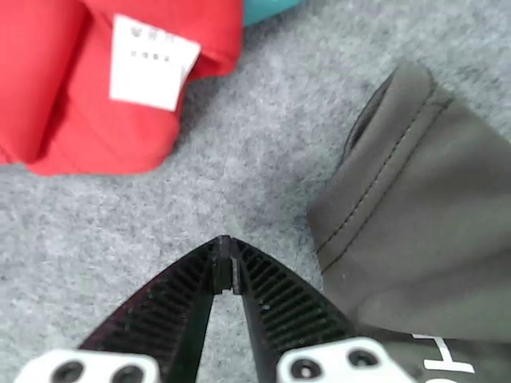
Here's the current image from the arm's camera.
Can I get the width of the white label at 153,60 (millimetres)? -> 16mm
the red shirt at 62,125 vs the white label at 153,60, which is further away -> The red shirt
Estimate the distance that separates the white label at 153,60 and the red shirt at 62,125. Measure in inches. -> 1.8in
